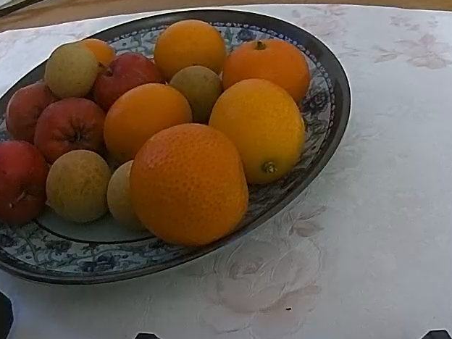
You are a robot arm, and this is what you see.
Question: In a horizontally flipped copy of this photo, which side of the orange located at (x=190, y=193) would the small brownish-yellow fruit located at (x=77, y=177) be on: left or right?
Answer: Right

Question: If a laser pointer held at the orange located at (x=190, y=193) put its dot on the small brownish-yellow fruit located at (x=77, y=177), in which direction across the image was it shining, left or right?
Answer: Left

